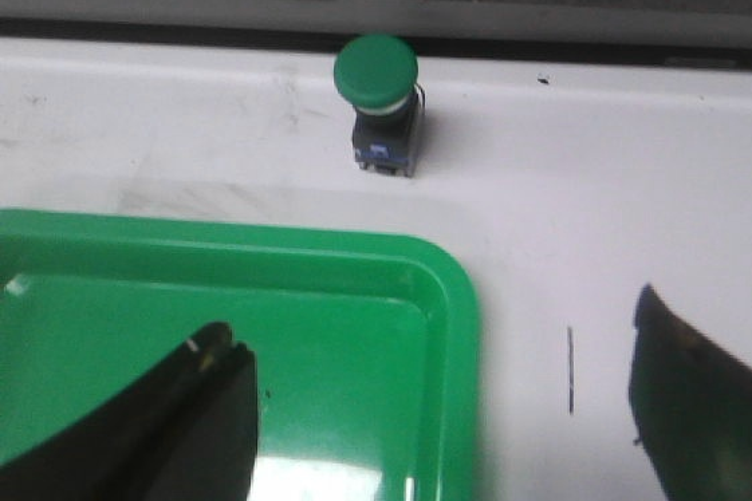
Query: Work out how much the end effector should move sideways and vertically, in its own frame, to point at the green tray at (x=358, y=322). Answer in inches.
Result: left 1.4 inches, then down 4.1 inches
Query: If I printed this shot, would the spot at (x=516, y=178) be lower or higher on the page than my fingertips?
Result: higher
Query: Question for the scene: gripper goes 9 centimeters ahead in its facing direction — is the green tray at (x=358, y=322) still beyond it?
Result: yes
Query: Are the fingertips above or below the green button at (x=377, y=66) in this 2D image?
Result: below
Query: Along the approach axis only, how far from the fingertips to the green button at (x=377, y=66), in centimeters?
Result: ~19.9 centimeters
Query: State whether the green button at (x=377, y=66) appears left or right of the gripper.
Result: left
